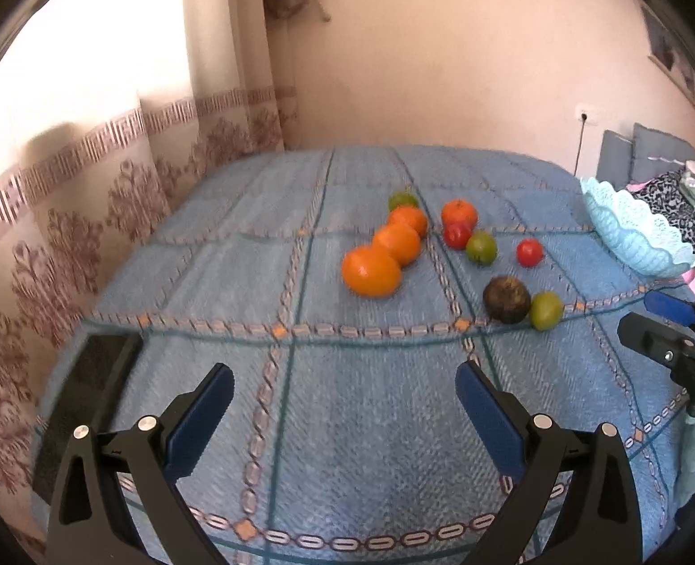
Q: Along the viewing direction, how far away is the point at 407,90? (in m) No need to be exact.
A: Approx. 0.98 metres.
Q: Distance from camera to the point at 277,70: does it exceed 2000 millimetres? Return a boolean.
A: False
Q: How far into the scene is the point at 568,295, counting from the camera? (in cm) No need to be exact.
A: Approx. 19 centimetres.
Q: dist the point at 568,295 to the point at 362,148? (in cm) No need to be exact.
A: Approx. 52 centimetres.
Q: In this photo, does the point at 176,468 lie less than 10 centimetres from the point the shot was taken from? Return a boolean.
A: True
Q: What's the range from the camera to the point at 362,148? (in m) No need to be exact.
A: Approx. 0.57 metres.
